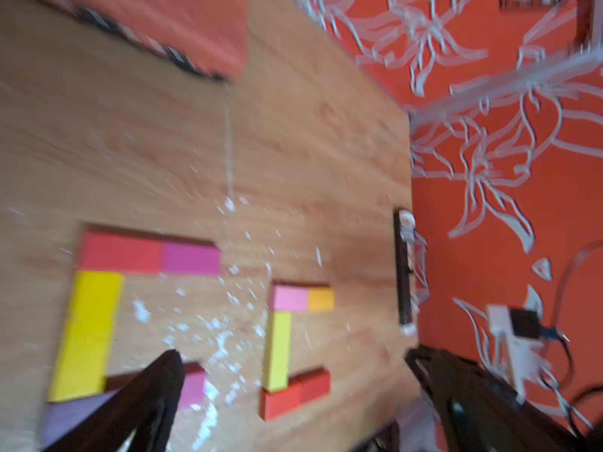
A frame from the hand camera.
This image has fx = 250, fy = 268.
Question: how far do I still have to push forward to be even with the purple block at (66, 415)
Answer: 4.4 cm

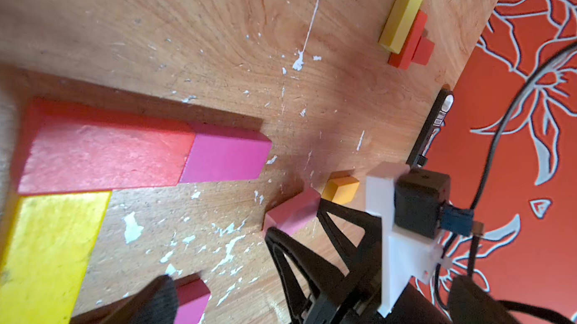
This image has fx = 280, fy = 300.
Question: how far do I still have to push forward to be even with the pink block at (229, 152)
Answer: 7.9 cm

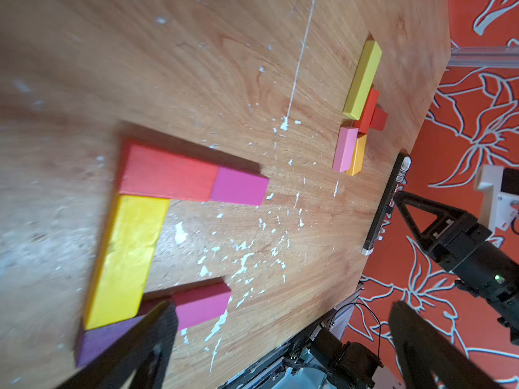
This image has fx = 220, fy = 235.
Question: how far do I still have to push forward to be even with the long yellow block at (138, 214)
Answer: 5.6 cm

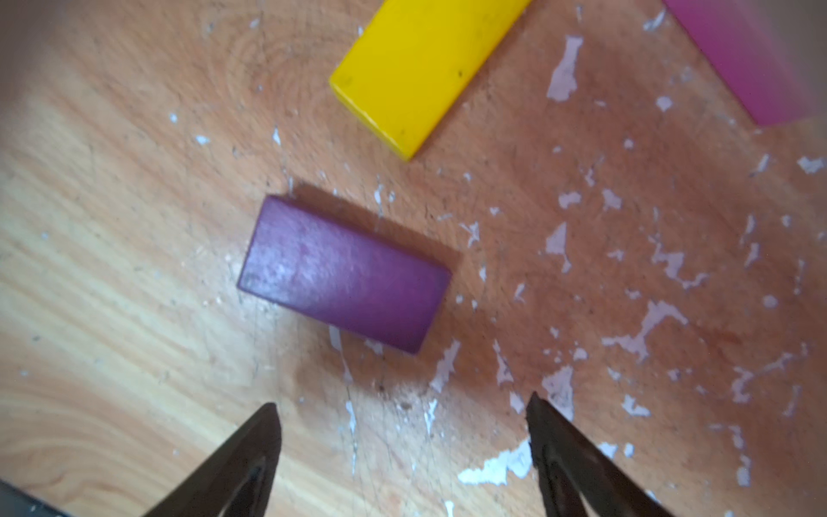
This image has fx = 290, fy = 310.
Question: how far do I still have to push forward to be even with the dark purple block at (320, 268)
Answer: 1.3 cm

